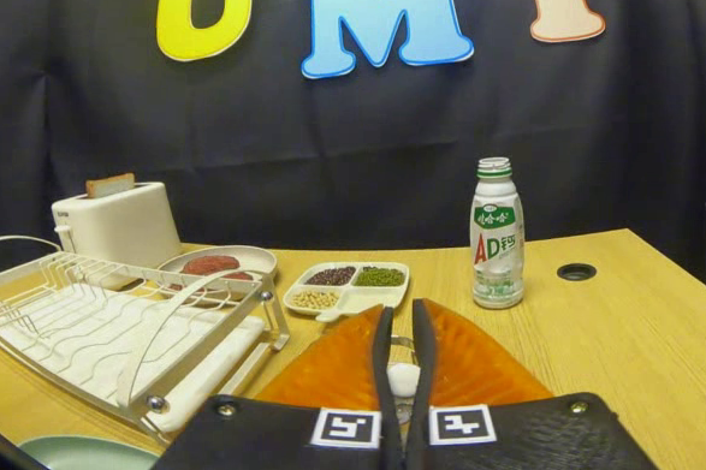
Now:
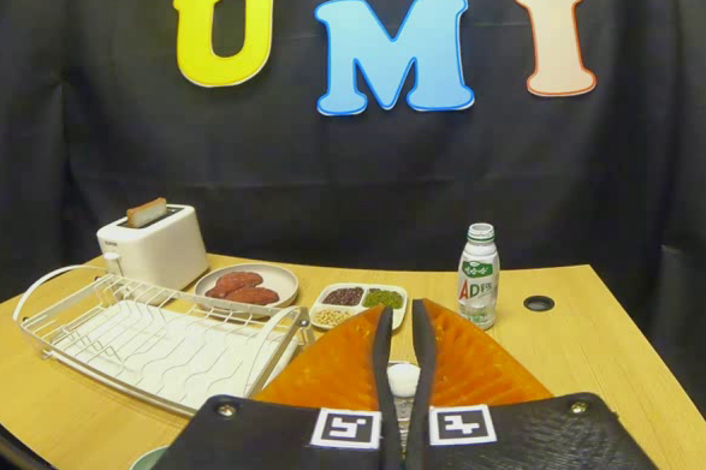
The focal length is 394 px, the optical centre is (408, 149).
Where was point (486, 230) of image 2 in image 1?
[500, 162]
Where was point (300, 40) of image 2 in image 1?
[282, 4]
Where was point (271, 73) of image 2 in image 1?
[252, 41]
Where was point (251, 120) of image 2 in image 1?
[233, 93]
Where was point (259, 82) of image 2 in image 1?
[239, 51]
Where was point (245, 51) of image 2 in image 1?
[225, 19]
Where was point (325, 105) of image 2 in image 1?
[310, 67]
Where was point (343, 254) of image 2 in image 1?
[339, 234]
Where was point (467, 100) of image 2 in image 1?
[466, 50]
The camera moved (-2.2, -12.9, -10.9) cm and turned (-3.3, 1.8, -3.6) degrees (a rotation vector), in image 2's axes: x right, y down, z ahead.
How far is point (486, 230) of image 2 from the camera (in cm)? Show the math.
Same point in image 1: (500, 162)
Lens distortion: too large to triangulate
Estimated depth ≈ 52.3 cm
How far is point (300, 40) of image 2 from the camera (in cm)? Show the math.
Same point in image 1: (282, 4)
Lens distortion: too large to triangulate
Estimated depth ≈ 81.9 cm
